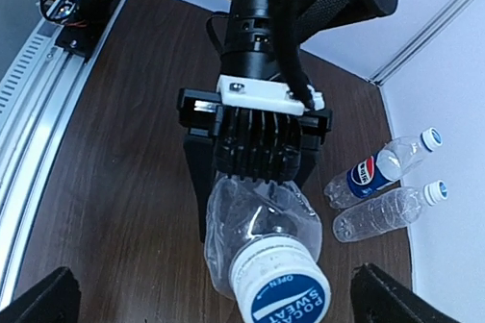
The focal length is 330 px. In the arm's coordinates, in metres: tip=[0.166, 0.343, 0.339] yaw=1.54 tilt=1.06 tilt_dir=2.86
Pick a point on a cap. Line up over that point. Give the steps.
Cap: pixel (280, 298)
Going straight down, the gripper lands at: (106, 300)
Gap right in the image ≈ 0.016 m
Gap up in the image ≈ -0.004 m
Image right, in the arm's axes = (cos(yaw), sin(yaw)) = (cos(1.54), sin(1.54)) = (0.031, 1.000)
Image up, in the arm's axes = (-sin(yaw), cos(yaw)) = (-1.000, 0.031)
Move = gap right * image right + gap up * image up = 0.016 * (0.031, 1.000) + (-0.004) * (-1.000, 0.031) = (0.004, 0.016) m
New position = tip + move = (0.166, 0.343) + (0.004, 0.016) = (0.170, 0.359) m
Distance to move = sqrt(0.004^2 + 0.016^2) = 0.016 m
Lined up to begin with (within 0.02 m)? 0.016 < 0.02, so yes
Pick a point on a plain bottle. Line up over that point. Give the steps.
Plain bottle: pixel (385, 213)
Going straight down, the gripper lands at: (106, 300)
Gap right in the image ≈ 0.371 m
Gap up in the image ≈ 0.111 m
Image right, in the arm's axes = (cos(yaw), sin(yaw)) = (cos(1.54), sin(1.54)) = (0.031, 1.000)
Image up, in the arm's axes = (-sin(yaw), cos(yaw)) = (-1.000, 0.031)
Move = gap right * image right + gap up * image up = 0.371 * (0.031, 1.000) + 0.111 * (-1.000, 0.031) = (-0.099, 0.374) m
New position = tip + move = (0.166, 0.343) + (-0.099, 0.374) = (0.067, 0.717) m
Distance to move = sqrt((-0.099)^2 + 0.374^2) = 0.387 m
Lined up to begin with (within 0.02 m)? 0.387 >= 0.02, so no
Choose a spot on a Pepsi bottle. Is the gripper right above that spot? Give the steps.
Pepsi bottle: pixel (377, 170)
Going straight down, the gripper lands at: (106, 300)
Gap right in the image ≈ 0.357 m
Gap up in the image ≈ 0.177 m
Image right, in the arm's axes = (cos(yaw), sin(yaw)) = (cos(1.54), sin(1.54)) = (0.031, 1.000)
Image up, in the arm's axes = (-sin(yaw), cos(yaw)) = (-1.000, 0.031)
Move = gap right * image right + gap up * image up = 0.357 * (0.031, 1.000) + 0.177 * (-1.000, 0.031) = (-0.166, 0.362) m
New position = tip + move = (0.166, 0.343) + (-0.166, 0.362) = (0.000, 0.705) m
Distance to move = sqrt((-0.166)^2 + 0.362^2) = 0.398 m
Lined up (within 0.02 m)? 0.398 >= 0.02, so no
